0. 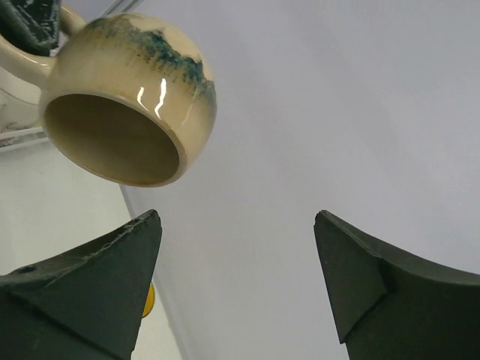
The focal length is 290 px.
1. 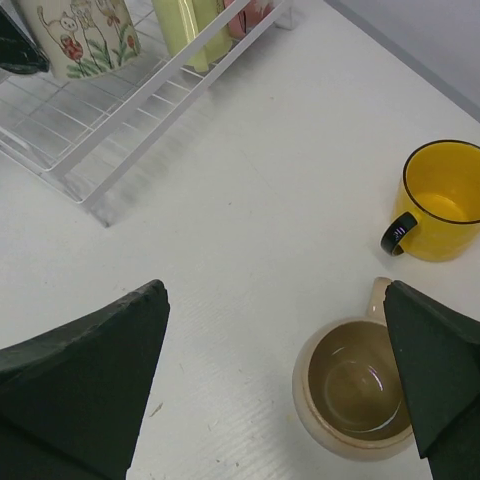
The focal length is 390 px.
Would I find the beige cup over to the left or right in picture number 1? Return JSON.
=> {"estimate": "right"}
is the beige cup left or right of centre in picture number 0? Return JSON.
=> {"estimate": "left"}
